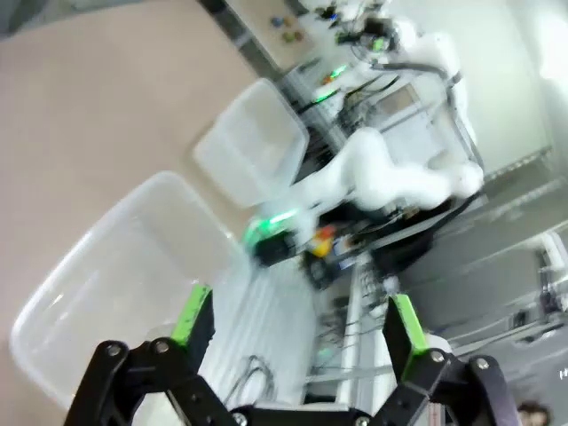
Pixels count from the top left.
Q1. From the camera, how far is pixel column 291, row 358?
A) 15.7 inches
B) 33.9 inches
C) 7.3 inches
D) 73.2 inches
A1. B

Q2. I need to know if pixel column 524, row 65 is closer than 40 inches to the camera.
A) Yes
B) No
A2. B

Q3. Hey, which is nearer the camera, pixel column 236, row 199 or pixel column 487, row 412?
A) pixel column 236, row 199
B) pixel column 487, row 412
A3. B

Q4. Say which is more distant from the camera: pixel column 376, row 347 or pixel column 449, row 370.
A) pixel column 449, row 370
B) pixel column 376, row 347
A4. B

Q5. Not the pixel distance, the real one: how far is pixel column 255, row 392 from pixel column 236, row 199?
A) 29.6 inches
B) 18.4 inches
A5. B

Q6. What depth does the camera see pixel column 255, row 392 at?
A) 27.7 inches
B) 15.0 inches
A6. A

